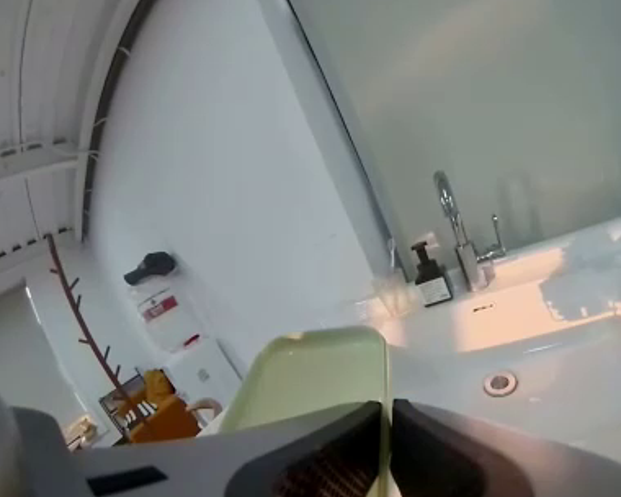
How far does the point at x=232, y=213 lie from the point of view of this shot? [mm]
Estimated at 936 mm.

Which would the camera see as farther away: the point at x=175, y=224 or the point at x=312, y=187?
The point at x=175, y=224 is farther.

How much distance separates the camera from the point at x=576, y=169? [mm]
Around 372 mm.

How far is the point at x=455, y=402 located from the point at x=175, y=224? [mm]
Estimated: 1351 mm.

Could you estimate how far the point at x=554, y=309 is from the camera? [mm]
I'd estimate 299 mm.

Is the point at x=455, y=402 nearer to the camera than the point at x=193, y=344, or the other way round?
Looks like the point at x=455, y=402.

